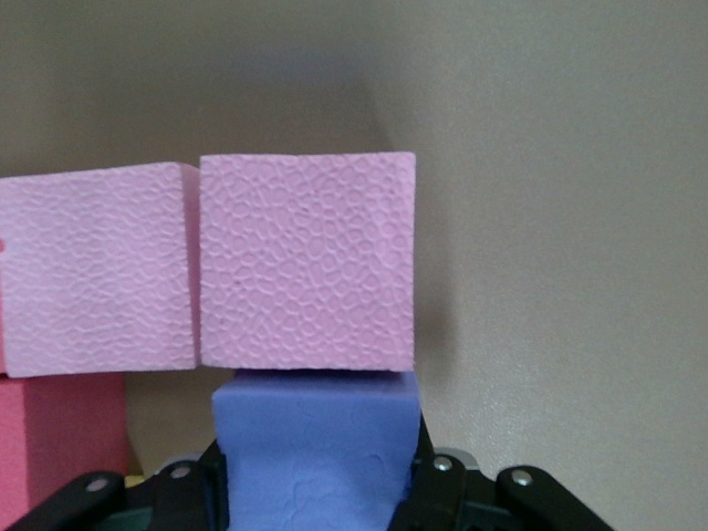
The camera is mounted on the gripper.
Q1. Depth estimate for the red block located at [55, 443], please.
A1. Relative to the camera, the red block located at [55, 443] sits at a depth of 0.147 m.

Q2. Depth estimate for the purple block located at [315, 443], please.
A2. Relative to the camera, the purple block located at [315, 443] sits at a depth of 0.119 m.

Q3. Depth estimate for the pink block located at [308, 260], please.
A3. Relative to the camera, the pink block located at [308, 260] sits at a depth of 0.118 m.

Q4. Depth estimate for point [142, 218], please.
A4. Relative to the camera, point [142, 218] sits at a depth of 0.129 m.

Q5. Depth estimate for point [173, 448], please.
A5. Relative to the camera, point [173, 448] sits at a depth of 0.187 m.

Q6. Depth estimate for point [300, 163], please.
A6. Relative to the camera, point [300, 163] sits at a depth of 0.117 m.

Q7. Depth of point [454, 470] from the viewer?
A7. Along the camera's viewing axis, point [454, 470] is 0.111 m out.

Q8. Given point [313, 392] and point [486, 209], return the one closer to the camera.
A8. Weighing point [313, 392] against point [486, 209] for camera distance, the nearer is point [313, 392].

